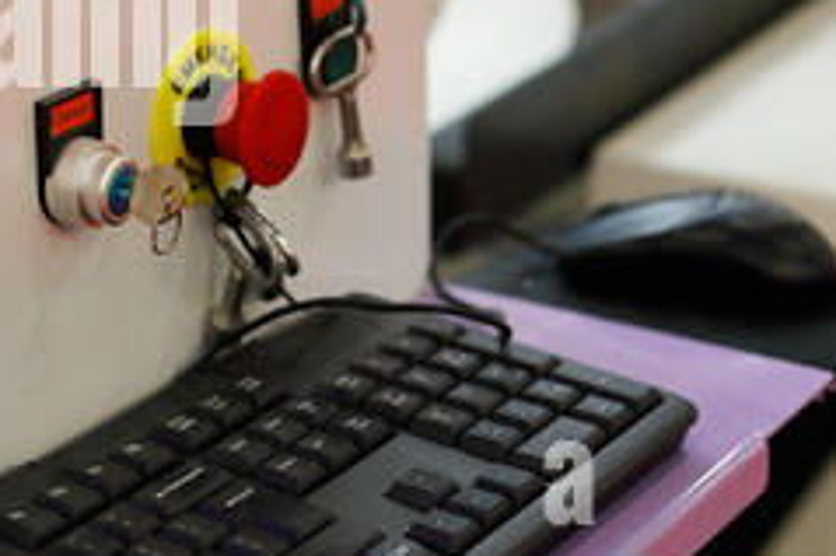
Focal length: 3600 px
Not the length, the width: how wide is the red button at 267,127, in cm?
~3.7 cm
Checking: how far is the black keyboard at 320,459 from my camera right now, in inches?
~45.0 in
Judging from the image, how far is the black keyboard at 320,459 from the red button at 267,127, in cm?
~11.5 cm
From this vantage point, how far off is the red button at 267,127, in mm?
~1189 mm
